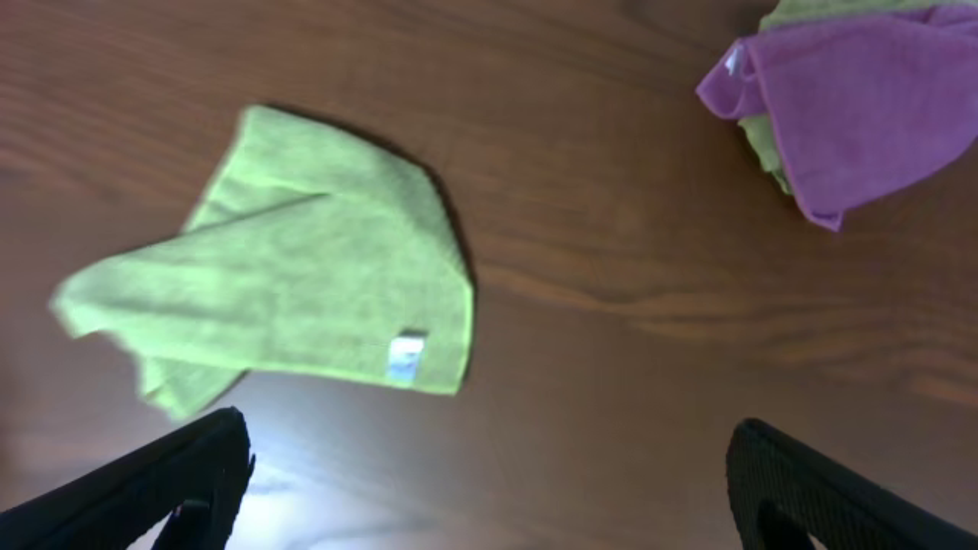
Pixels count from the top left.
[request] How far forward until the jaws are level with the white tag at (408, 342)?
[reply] Approximately 25.2 centimeters.
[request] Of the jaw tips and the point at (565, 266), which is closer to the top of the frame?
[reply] The point at (565, 266).
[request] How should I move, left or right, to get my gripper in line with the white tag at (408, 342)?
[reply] Left.
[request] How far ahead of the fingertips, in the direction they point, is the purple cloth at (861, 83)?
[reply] Approximately 29.6 centimeters.
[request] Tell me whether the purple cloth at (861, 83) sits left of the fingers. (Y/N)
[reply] N.
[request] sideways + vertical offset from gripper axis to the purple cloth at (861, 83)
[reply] Right 26.0 centimeters, then up 5.0 centimeters.
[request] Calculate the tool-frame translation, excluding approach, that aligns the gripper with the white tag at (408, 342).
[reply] Left 6.0 centimeters, then down 13.6 centimeters.
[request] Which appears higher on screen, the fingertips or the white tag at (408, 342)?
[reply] The white tag at (408, 342).
